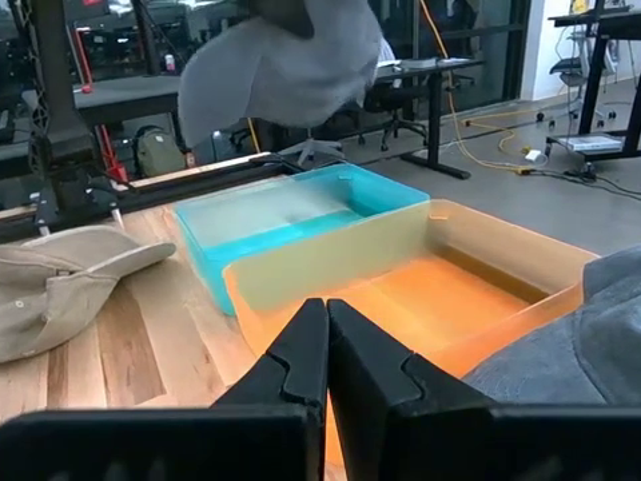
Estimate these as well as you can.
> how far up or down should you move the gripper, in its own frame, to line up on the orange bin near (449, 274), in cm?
The gripper should go 13.9 cm down.
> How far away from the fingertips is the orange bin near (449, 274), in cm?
38.4 cm away.
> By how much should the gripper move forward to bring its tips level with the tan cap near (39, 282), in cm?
29.1 cm ahead.
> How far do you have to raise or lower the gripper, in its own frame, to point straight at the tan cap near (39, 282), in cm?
Go 13.4 cm down.
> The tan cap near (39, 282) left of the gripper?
yes
